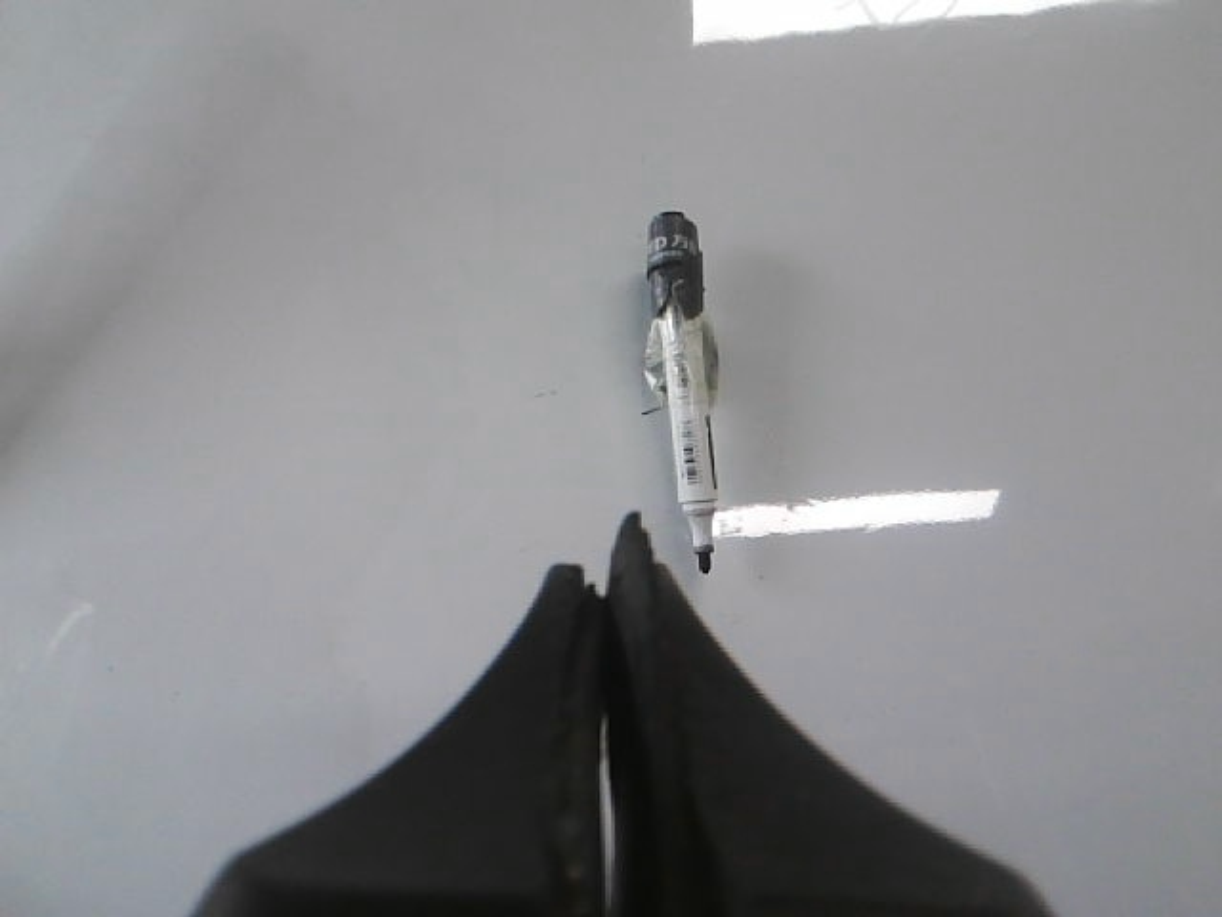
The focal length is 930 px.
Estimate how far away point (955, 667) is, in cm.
34.9
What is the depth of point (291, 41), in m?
0.409
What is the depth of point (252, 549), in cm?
36.6
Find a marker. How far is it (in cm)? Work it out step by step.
Pixel: (682, 383)
Edge pixels: (680, 213), (680, 505)
Size in the image = 505 - 213 = 292 px
Actual size ≈ 11.0 cm
Depth = focal length * actual size / size in the image = 930 * 11.0 / 292 = 35.0 cm
